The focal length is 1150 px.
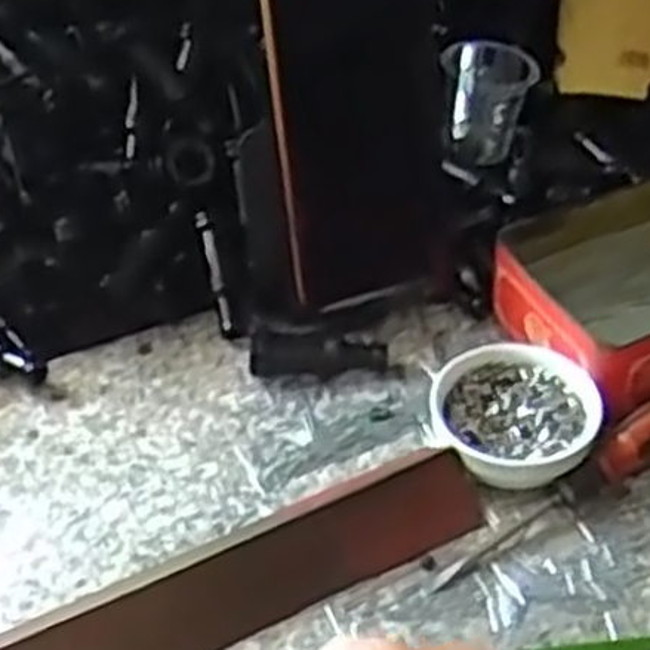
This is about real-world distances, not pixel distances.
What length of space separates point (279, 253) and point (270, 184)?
3.4 centimetres

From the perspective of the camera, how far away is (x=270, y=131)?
541 mm

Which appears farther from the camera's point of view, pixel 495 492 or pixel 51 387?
pixel 51 387

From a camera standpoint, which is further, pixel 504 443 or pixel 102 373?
pixel 102 373

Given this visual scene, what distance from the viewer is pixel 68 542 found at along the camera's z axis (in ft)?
1.625

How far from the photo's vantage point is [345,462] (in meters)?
0.519

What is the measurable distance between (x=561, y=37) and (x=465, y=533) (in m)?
0.371

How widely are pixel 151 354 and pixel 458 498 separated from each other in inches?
7.11

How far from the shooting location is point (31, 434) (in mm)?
542

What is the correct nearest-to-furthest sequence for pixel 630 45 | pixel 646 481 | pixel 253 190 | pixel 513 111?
pixel 646 481 < pixel 253 190 < pixel 513 111 < pixel 630 45

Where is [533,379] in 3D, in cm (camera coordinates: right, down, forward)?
(9.6, 2.5, 52.7)

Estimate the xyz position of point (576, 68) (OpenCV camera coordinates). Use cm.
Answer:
(15.5, -15.7, 71.7)

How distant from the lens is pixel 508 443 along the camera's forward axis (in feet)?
1.666

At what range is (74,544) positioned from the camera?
494 millimetres

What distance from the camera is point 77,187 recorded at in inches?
23.96

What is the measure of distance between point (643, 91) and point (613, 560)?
337 millimetres

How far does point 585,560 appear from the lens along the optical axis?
0.471 meters

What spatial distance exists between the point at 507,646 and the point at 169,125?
32.5 centimetres

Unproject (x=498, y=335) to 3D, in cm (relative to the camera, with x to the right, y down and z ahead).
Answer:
(8.7, 0.5, 58.2)

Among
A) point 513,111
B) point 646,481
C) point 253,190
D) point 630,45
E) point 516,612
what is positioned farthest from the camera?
point 630,45

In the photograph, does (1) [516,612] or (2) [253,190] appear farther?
(2) [253,190]

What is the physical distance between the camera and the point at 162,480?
0.517 m

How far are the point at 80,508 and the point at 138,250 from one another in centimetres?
14.0
